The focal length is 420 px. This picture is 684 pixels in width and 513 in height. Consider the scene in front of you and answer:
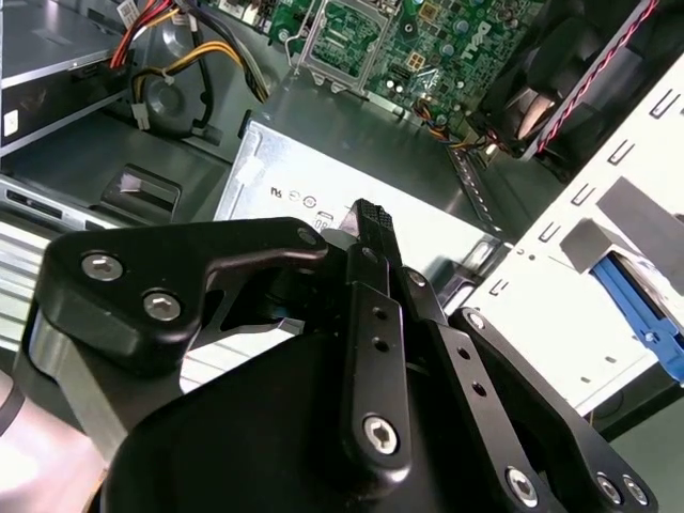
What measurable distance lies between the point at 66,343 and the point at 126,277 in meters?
0.014

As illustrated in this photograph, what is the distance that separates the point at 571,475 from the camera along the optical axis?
0.080 metres

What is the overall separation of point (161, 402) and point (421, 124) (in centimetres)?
30.2

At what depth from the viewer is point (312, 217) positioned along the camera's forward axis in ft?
0.713

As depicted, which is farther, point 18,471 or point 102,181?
point 18,471

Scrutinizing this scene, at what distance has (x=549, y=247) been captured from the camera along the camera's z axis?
0.203 metres

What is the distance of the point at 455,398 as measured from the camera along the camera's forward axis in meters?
0.079

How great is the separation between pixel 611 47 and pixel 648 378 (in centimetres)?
186.7

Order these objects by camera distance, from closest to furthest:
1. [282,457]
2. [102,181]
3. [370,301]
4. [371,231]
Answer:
[282,457] → [370,301] → [371,231] → [102,181]

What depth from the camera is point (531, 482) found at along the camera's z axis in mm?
66

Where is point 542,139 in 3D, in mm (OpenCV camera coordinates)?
(90, -51, 187)

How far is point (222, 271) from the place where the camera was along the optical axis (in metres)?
0.090

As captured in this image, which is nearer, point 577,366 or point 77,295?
point 77,295

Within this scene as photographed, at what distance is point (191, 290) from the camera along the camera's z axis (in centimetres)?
7.8

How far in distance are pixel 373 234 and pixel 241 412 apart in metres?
0.086

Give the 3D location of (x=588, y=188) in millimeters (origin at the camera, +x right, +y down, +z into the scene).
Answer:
(109, -29, 185)

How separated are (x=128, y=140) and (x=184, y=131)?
4.6 centimetres

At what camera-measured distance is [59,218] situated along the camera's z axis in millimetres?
214

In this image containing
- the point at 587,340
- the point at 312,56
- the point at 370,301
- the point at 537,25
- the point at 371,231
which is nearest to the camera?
the point at 370,301

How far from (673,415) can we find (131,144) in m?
2.071

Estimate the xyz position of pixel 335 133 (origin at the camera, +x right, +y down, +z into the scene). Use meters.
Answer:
(-0.003, -0.066, 0.230)

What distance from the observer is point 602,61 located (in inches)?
6.34

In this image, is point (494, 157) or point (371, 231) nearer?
point (371, 231)
